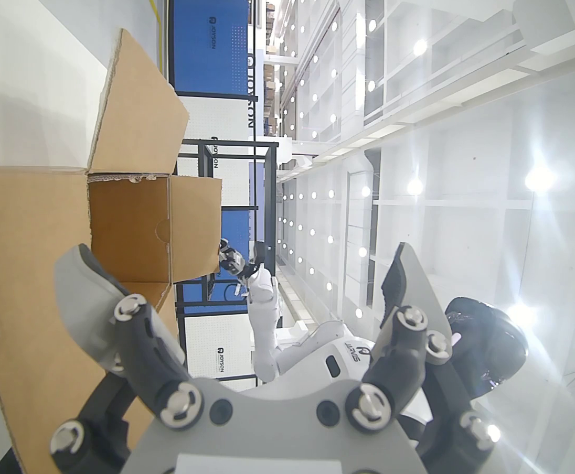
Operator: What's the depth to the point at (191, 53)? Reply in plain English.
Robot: Depth: 2.78 m.
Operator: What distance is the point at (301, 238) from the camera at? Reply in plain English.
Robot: The camera is 8.01 m from the point at (301, 238).
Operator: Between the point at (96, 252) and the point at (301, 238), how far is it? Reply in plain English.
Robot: roughly 7.57 m
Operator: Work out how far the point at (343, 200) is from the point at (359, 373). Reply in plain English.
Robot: Around 6.31 m.
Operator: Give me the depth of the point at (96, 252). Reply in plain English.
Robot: 0.48 m from the camera.
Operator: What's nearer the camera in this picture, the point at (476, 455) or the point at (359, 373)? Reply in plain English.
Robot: The point at (476, 455) is closer.
